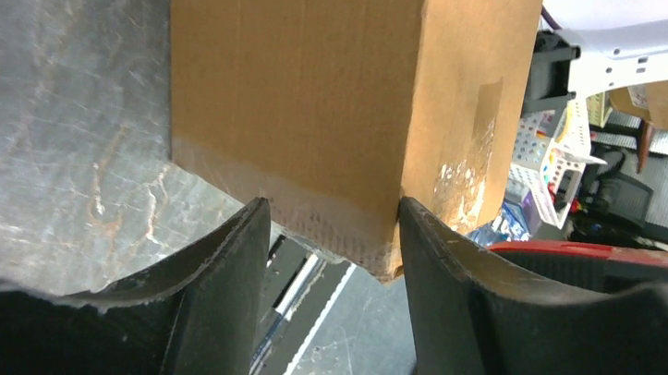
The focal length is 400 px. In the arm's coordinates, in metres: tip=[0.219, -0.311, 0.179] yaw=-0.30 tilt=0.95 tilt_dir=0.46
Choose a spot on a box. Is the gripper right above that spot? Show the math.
Box: pixel (355, 33)
Going straight down, the gripper lands at: (149, 132)
Gap right in the image ≈ 0.020 m
Gap up in the image ≈ 0.062 m
Image right, in the arm's axes = (cos(yaw), sin(yaw)) = (cos(-0.30), sin(-0.30)) = (0.955, -0.296)
Image up, in the arm's axes = (-sin(yaw), cos(yaw)) = (0.296, 0.955)
Move = gap right × image right + gap up × image up = 0.020 × (0.955, -0.296) + 0.062 × (0.296, 0.955) = (0.037, 0.053) m
Target = tip + move = (0.219, -0.311) + (0.037, 0.053) = (0.256, -0.258) m
Distance to move = √(0.037² + 0.053²) = 0.065 m
Lined up (within 0.02 m)? 0.065 ≥ 0.02, so no
